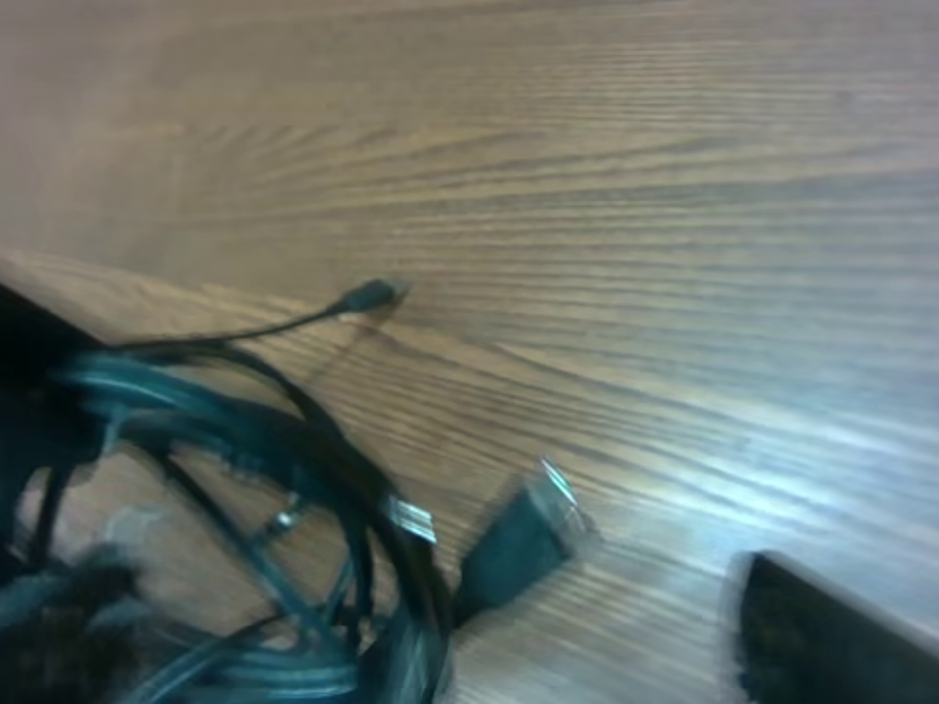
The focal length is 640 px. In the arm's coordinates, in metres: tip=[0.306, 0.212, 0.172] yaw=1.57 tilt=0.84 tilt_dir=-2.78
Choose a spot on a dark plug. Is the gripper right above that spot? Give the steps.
Dark plug: at (536, 534)
Spot straight below the gripper: (510, 579)
Error right in the picture ≈ 0.007 m
Error up in the picture ≈ 0.009 m
Picture right, in the arm's axes = (cos(yaw), sin(yaw)) = (cos(1.57), sin(1.57)) = (0.001, 1.000)
Picture up, in the arm's axes = (-sin(yaw), cos(yaw)) = (-1.000, 0.001)
Move = error right × picture right + error up × picture up = 0.007 × (0.001, 1.000) + 0.009 × (-1.000, 0.001) = (-0.009, 0.007) m
New position = tip + move = (0.306, 0.212) + (-0.009, 0.007) = (0.297, 0.219) m
Distance to move = √((-0.009)² + 0.007²) = 0.011 m
Lined up (within 0.02 m)? 0.011 < 0.02, so yes
